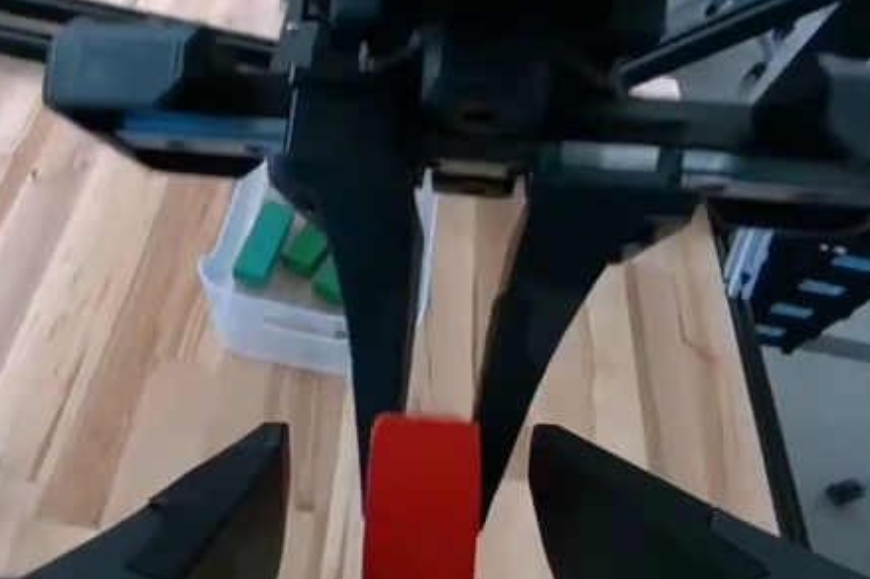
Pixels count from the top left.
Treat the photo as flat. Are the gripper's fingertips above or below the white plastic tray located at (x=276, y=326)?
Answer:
Below.
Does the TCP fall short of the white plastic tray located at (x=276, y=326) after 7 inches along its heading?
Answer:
Yes.
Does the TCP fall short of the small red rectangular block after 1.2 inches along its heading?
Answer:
No.
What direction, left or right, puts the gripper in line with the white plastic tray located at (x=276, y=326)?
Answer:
left
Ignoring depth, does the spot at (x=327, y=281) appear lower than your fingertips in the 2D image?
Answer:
No.
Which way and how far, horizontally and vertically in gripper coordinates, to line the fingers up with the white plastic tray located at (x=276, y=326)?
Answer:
2.6 inches left, 2.8 inches down.
